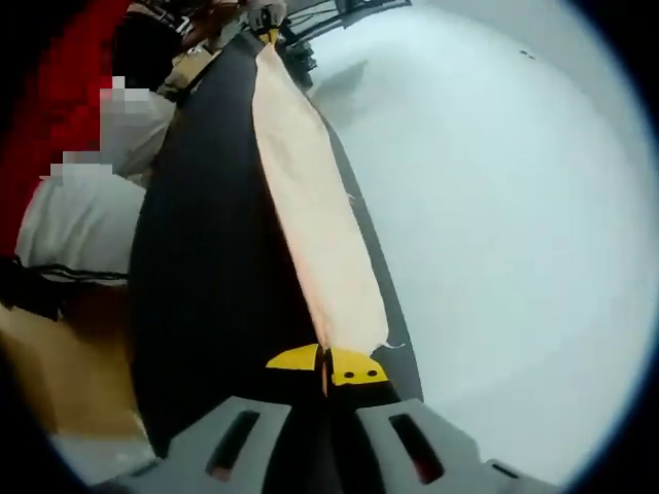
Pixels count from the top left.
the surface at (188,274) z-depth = 0.108 m
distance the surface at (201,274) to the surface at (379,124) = 1.022 m
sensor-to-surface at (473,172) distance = 0.639 m
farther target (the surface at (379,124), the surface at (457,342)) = The surface at (379,124)
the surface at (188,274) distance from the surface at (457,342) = 0.727 m
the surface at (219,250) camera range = 0.137 m
